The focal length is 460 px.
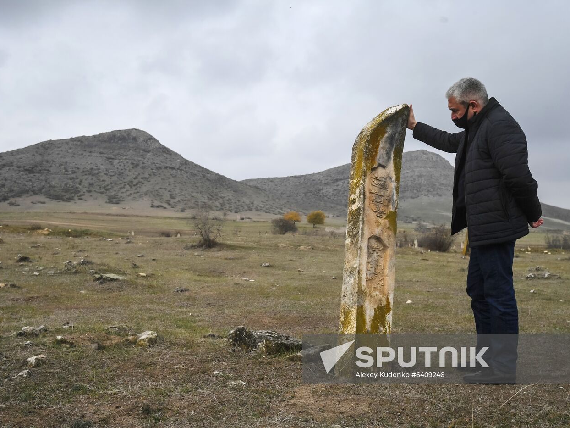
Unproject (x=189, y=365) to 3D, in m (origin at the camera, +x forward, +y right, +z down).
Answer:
(4.82, -1.00, 1.58)

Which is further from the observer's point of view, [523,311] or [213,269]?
[213,269]

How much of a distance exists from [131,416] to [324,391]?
5.27ft

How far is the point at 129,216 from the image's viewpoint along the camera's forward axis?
5522 centimetres

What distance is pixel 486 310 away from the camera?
444cm

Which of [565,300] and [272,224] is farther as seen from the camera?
[272,224]

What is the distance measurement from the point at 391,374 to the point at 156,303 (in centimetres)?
623

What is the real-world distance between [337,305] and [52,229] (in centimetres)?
2402

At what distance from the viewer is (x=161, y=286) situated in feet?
38.6

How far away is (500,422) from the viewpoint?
133 inches

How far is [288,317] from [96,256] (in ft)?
39.1

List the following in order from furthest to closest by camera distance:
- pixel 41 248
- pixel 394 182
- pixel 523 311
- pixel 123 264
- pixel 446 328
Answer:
pixel 41 248 > pixel 123 264 > pixel 523 311 > pixel 446 328 > pixel 394 182

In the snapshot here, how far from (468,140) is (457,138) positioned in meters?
0.37

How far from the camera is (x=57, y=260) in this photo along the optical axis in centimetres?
1553

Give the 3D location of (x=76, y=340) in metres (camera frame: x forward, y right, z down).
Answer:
(5.67, -2.56, 1.55)

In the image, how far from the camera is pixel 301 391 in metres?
4.08

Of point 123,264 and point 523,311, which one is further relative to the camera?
point 123,264

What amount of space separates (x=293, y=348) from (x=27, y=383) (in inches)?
104

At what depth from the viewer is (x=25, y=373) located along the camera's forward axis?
14.1 feet

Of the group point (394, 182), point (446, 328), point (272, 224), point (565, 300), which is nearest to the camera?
point (394, 182)

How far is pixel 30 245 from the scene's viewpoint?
1999 centimetres

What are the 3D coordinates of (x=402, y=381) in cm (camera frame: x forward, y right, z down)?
(430, 108, 155)

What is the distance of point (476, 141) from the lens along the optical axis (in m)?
4.28
